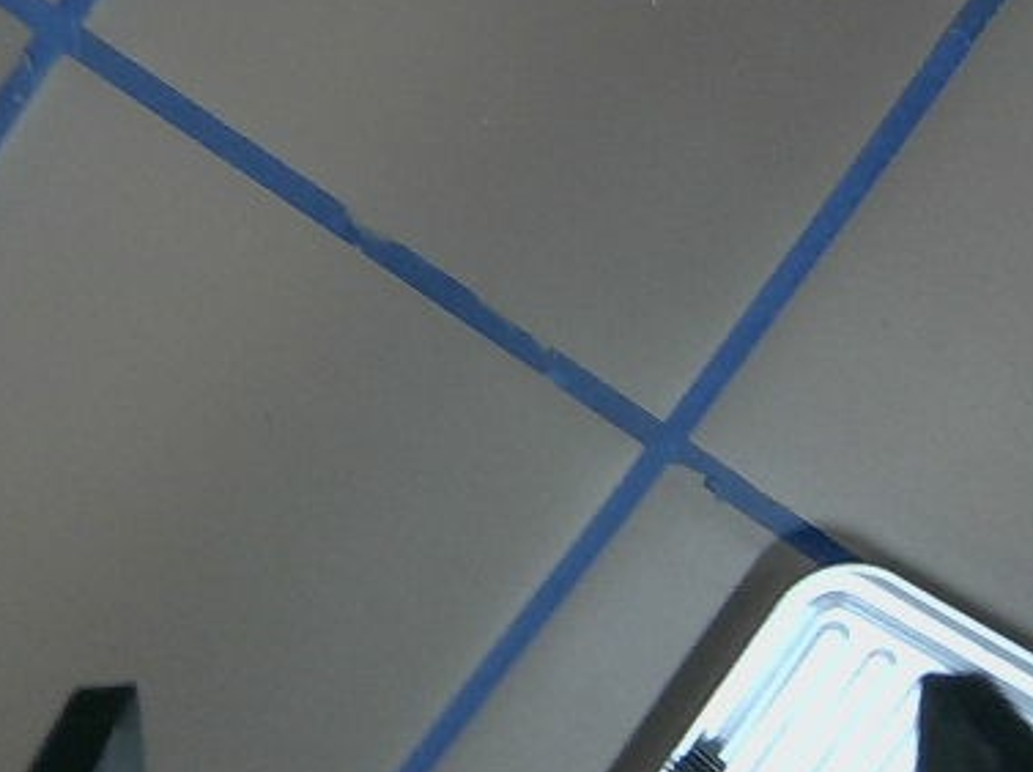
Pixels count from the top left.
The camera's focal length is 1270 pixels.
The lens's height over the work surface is 40.7 cm.
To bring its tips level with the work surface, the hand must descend 25.9 cm.
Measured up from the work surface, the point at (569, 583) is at 0.0 cm.
